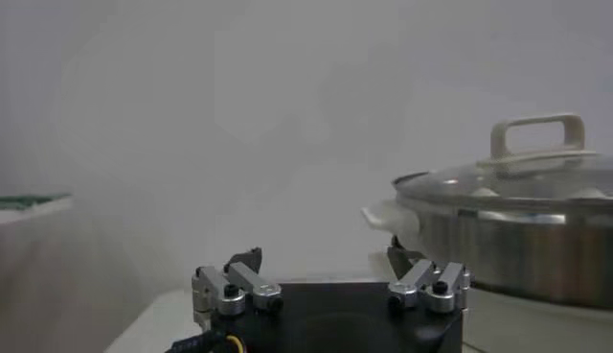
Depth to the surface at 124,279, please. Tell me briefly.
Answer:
Roughly 64 centimeters.
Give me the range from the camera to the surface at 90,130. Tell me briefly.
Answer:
Maybe 62 centimeters.
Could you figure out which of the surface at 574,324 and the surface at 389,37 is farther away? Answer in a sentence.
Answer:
The surface at 389,37, it's more distant.
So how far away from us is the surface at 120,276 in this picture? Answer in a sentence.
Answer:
Its depth is about 64 centimeters.
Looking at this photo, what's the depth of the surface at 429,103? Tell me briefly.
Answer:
Somewhere near 62 centimeters.
